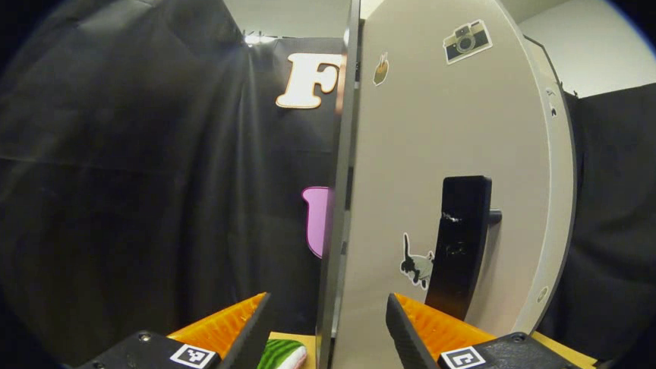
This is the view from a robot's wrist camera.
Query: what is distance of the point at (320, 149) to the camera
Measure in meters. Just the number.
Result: 0.843
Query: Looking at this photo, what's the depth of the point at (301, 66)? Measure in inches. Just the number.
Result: 34.0
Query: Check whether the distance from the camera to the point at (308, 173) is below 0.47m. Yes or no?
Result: no
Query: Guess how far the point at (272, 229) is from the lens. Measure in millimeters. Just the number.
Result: 841
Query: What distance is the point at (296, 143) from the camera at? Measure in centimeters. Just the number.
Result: 84.2
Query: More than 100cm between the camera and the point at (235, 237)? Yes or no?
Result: no
